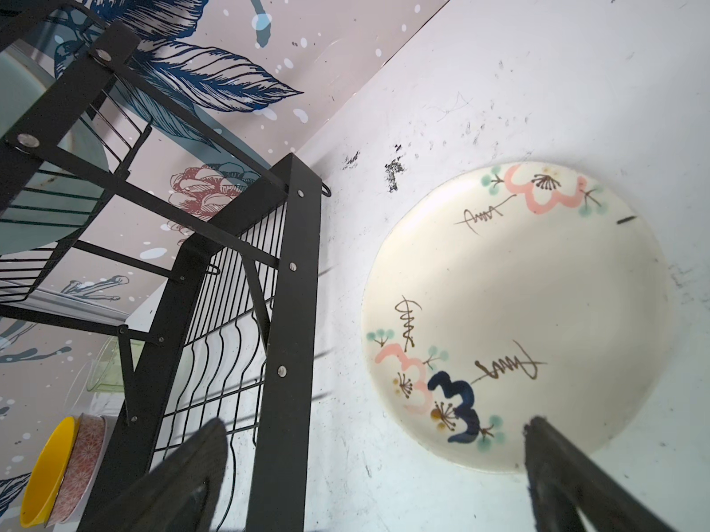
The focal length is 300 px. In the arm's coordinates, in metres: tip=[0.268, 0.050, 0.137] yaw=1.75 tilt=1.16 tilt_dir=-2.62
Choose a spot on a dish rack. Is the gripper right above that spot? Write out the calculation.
Dish rack: pixel (234, 322)
Going straight down, the gripper lands at: (493, 446)
Gap right in the image ≈ -0.308 m
Gap up in the image ≈ 0.145 m
Image right, in the arm's axes = (cos(yaw), sin(yaw)) = (cos(1.75), sin(1.75)) = (-0.178, 0.984)
Image up, in the arm's axes = (-sin(yaw), cos(yaw)) = (-0.984, -0.178)
Move = gap right × image right + gap up × image up = -0.308 × (-0.178, 0.984) + 0.145 × (-0.984, -0.178) = (-0.088, -0.329) m
Target = tip + move = (0.268, 0.050) + (-0.088, -0.329) = (0.180, -0.279) m
Distance to move = √((-0.088)² + (-0.329)²) = 0.341 m
Lined up (within 0.02 m)? 0.341 ≥ 0.02, so no
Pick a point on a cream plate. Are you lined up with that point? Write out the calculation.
Cream plate: pixel (518, 307)
Going straight down, the gripper lands at: (493, 446)
Gap right in the image ≈ 0.030 m
Gap up in the image ≈ 0.073 m
Image right, in the arm's axes = (cos(yaw), sin(yaw)) = (cos(1.75), sin(1.75)) = (-0.178, 0.984)
Image up, in the arm's axes = (-sin(yaw), cos(yaw)) = (-0.984, -0.178)
Move = gap right × image right + gap up × image up = 0.030 × (-0.178, 0.984) + 0.073 × (-0.984, -0.178) = (-0.077, 0.017) m
Target = tip + move = (0.268, 0.050) + (-0.077, 0.017) = (0.191, 0.067) m
Distance to move = √((-0.077)² + 0.017²) = 0.079 m
Lined up (within 0.02 m)? 0.079 ≥ 0.02, so no
